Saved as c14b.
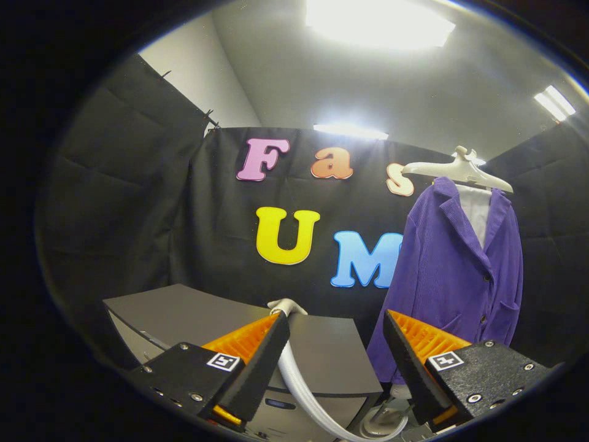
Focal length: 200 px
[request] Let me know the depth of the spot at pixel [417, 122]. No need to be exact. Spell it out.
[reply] One hundred eighty-six centimetres.
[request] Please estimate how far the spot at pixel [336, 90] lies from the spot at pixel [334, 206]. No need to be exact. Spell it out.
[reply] One hundred sixty-seven centimetres.
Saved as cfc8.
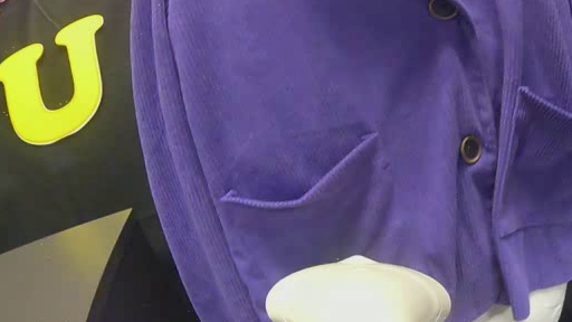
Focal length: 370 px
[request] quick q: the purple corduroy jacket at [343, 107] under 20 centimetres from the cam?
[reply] No.
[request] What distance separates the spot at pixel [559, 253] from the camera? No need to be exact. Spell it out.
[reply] Twenty-eight centimetres.
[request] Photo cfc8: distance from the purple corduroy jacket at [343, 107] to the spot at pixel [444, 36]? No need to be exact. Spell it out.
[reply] Nine centimetres.
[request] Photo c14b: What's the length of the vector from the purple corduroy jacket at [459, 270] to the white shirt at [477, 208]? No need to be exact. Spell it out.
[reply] Eighteen centimetres.
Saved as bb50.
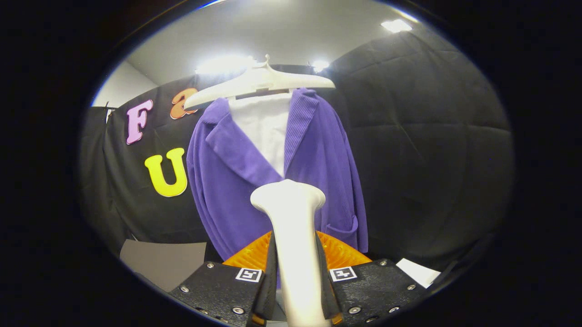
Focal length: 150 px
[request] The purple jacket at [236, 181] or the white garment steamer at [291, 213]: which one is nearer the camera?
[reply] The white garment steamer.
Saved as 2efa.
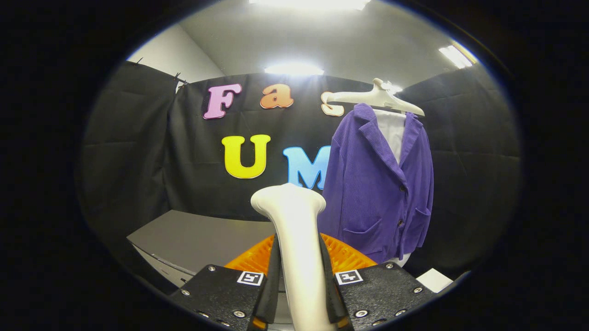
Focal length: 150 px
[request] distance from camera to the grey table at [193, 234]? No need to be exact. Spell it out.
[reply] Thirty-three centimetres.
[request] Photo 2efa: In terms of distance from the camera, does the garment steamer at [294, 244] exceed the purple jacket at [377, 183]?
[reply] No.
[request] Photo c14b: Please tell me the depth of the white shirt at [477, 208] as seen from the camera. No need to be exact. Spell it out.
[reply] Thirty-three centimetres.
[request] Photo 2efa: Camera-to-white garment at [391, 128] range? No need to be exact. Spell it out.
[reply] Thirty-three centimetres.
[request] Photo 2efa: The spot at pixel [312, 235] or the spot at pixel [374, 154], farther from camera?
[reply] The spot at pixel [374, 154].
